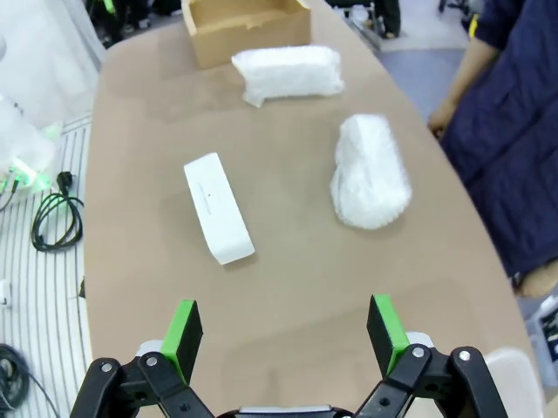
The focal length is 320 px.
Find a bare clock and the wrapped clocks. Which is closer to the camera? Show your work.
Bare clock: at (217, 206), depth ≈ 36.5 cm
Wrapped clocks: at (288, 72), depth ≈ 48.2 cm
Compare the depths: 36.5 < 48.2
Closer: bare clock
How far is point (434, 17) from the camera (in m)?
2.354
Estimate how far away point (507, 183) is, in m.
0.452
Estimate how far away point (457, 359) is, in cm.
8.6
